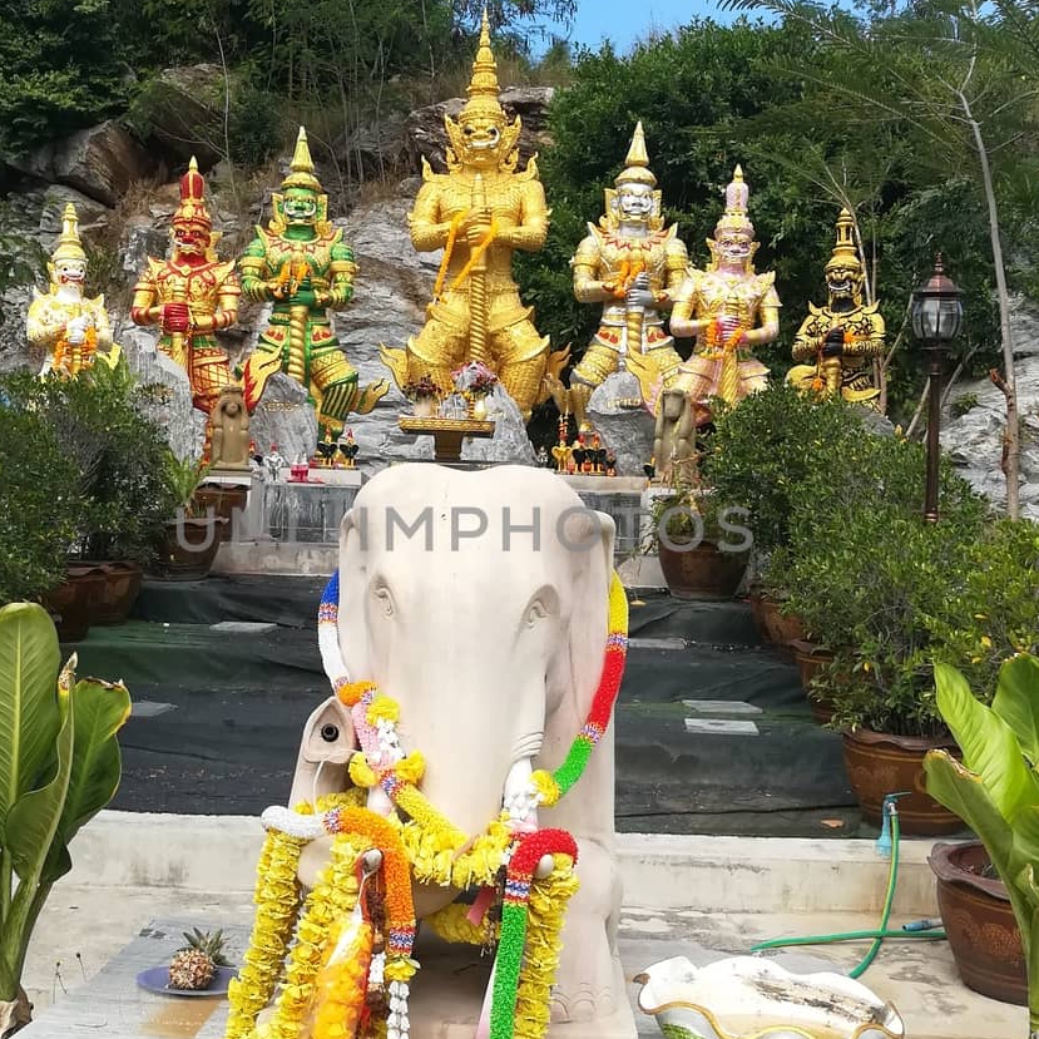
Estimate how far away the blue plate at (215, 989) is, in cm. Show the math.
Endpoints: (135, 981), (231, 981)
True size ≈ 18.7 cm
Size in pixels = 231 − 135 = 96 px
Focal length ≈ 1410 px
Depth = focal length × true size ÷ size in pixels = 1410 × 18.7 ÷ 96 = 274.7 cm
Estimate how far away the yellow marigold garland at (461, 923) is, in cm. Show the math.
Endpoints: (424, 920), (498, 920)
True size ≈ 11.5 cm
Size in pixels = 498 − 424 = 74 px
Depth = focal length × true size ÷ size in pixels = 1410 × 11.5 ÷ 74 = 219.1 cm
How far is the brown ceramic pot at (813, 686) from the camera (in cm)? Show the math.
Endpoints: (800, 640), (829, 722)
True size ≈ 38.8 cm
Size in pixels = √((829 − 800)² + (722 − 640)²) = 87 px
Depth = focal length × true size ÷ size in pixels = 1410 × 38.8 ÷ 87 = 628.8 cm
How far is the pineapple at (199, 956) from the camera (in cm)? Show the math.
Endpoints: (195, 928), (195, 993)
True size ≈ 12.6 cm
Size in pixels = 993 − 928 = 65 px
Depth = focal length × true size ÷ size in pixels = 1410 × 12.6 ÷ 65 = 273.3 cm
